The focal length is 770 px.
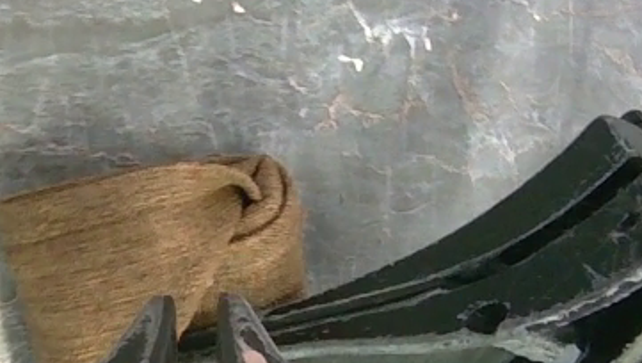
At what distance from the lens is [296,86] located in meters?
0.224

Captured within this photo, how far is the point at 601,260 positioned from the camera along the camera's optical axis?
155 millimetres

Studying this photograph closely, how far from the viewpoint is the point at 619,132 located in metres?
0.177

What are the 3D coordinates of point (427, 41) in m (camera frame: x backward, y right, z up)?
(-0.259, 0.033, 0.045)

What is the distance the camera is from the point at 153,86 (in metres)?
0.192

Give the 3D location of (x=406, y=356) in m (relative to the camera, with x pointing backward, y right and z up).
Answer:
(-0.173, 0.018, -0.039)

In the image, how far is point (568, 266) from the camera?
160 mm

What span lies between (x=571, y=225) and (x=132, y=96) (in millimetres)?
106

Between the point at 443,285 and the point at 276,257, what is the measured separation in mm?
39

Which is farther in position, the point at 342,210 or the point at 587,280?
the point at 342,210

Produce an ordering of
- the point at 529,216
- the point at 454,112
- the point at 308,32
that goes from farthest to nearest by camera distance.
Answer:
the point at 454,112, the point at 308,32, the point at 529,216

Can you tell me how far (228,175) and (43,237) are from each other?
44 mm

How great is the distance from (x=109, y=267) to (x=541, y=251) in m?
0.091

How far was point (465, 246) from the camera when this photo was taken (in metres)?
0.186

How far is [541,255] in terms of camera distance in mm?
167

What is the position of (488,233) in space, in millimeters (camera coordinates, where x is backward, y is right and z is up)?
(-185, 38, -12)

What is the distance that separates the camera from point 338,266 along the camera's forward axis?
9.64 inches

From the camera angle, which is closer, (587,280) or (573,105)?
(587,280)

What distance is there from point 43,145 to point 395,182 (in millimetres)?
122

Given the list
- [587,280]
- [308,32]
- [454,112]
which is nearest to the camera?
[587,280]

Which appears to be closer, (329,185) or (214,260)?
(214,260)

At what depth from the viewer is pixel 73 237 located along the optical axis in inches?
6.33
